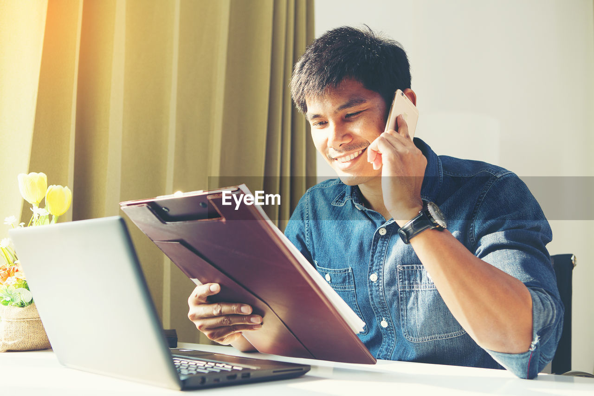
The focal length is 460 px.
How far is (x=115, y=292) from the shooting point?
0.51m

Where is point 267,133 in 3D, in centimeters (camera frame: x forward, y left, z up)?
(195, 13, 27)

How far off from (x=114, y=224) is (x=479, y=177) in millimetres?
769

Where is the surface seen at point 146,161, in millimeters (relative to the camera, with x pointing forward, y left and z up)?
(1498, 485, 118)

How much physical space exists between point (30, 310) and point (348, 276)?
2.24 feet

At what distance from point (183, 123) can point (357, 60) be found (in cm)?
76

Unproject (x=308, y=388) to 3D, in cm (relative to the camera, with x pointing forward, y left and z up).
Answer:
(58, -1, -24)

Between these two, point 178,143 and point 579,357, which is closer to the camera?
point 178,143

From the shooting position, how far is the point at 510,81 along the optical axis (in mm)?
2350

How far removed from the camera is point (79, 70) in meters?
1.35

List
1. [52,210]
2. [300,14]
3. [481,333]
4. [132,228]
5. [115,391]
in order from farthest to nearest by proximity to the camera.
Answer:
[300,14] > [132,228] > [52,210] > [481,333] > [115,391]

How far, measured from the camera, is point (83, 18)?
1358mm

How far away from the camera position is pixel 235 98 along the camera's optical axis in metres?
1.83

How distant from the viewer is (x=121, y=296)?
51 centimetres

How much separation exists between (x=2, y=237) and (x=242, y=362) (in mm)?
822

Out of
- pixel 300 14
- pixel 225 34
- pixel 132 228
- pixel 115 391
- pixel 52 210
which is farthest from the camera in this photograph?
pixel 300 14

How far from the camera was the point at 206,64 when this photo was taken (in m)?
1.68

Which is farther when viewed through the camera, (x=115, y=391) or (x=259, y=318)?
(x=259, y=318)

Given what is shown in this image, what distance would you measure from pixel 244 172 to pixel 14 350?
1064mm

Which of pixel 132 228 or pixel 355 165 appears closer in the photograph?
pixel 355 165

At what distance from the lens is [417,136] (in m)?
2.39

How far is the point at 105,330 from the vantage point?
0.56 m

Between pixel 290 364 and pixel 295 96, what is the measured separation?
713mm
